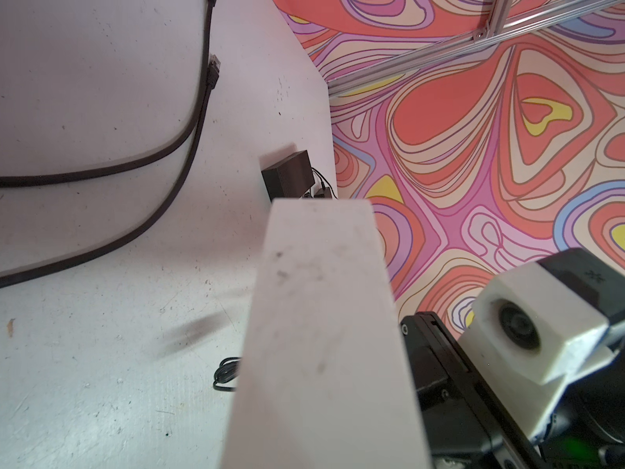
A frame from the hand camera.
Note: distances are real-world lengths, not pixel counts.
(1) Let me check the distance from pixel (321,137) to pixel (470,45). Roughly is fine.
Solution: About 46 centimeters.
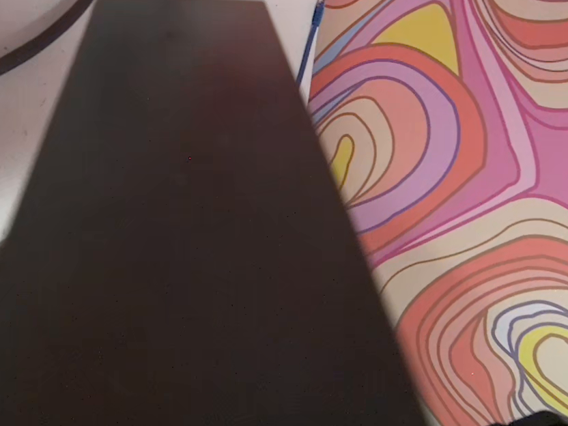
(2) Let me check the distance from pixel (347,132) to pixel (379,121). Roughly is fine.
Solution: About 5 centimeters.
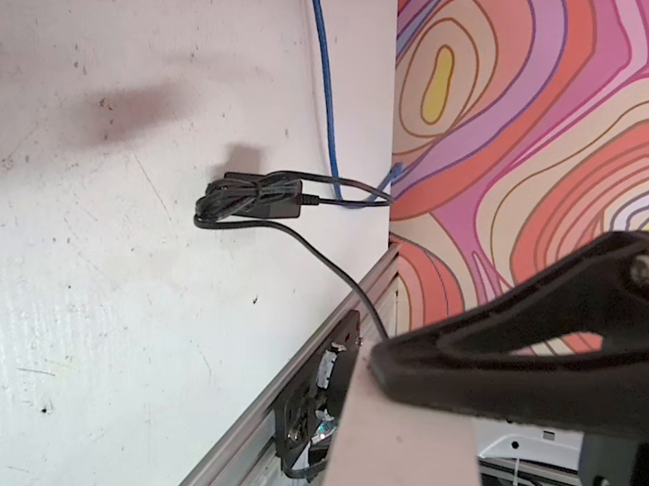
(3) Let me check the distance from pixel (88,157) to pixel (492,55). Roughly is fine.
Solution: About 59 centimeters.
